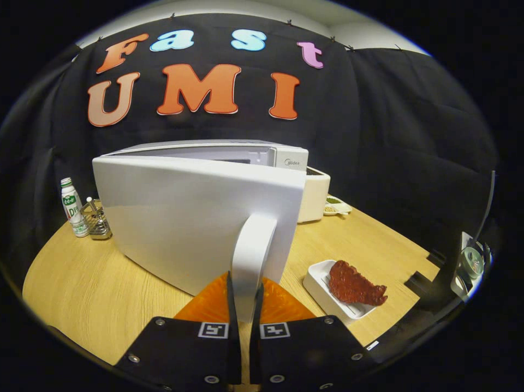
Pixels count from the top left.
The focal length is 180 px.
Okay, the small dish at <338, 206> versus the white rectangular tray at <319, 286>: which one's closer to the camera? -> white rectangular tray
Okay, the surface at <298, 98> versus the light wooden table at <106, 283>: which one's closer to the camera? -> light wooden table at <106, 283>
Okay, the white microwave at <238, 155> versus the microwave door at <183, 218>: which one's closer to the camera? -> microwave door
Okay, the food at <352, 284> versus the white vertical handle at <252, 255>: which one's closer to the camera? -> white vertical handle
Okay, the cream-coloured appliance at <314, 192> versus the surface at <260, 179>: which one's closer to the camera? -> surface at <260, 179>
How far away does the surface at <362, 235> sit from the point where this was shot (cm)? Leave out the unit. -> 45.5
